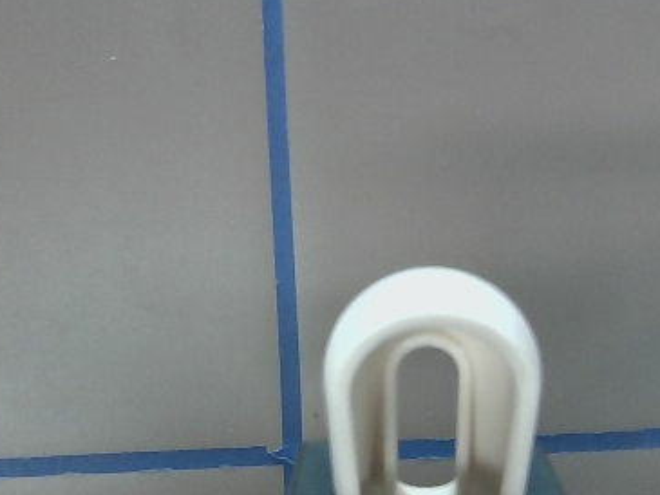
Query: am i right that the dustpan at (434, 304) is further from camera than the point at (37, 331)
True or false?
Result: false
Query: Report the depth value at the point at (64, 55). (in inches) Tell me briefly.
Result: Around 16.4 inches.
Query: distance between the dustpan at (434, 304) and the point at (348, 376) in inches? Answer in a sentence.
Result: My estimate is 0.7 inches.
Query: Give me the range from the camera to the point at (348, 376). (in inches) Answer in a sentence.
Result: It's roughly 4.8 inches from the lens.
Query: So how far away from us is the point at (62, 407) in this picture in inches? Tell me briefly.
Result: Roughly 16.2 inches.
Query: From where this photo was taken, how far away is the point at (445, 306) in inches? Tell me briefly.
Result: Roughly 4.6 inches from the viewpoint.
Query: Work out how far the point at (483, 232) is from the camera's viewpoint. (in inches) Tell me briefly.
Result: Around 16.6 inches.
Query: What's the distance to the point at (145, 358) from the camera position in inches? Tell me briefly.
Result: Looks like 16.4 inches.
